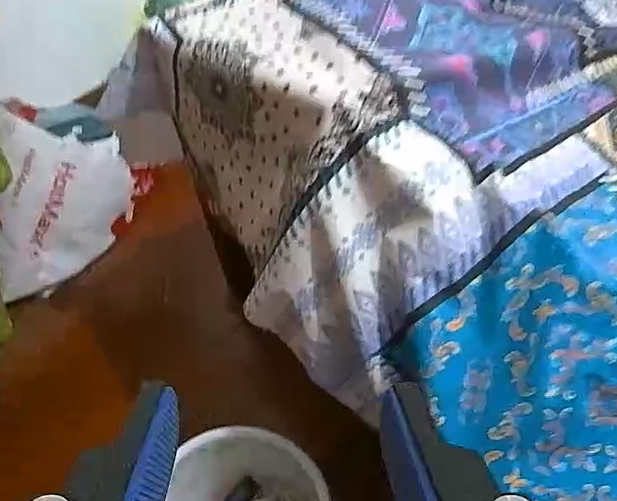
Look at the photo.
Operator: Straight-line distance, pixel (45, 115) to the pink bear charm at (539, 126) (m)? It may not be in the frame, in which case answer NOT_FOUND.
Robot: NOT_FOUND
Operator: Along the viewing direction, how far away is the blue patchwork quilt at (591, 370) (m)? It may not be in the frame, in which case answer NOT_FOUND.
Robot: The z-distance from the camera to the blue patchwork quilt at (591, 370) is 0.312 m.
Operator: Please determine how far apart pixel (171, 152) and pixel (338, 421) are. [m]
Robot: Between pixel (171, 152) and pixel (338, 421), the distance is 0.406 m.
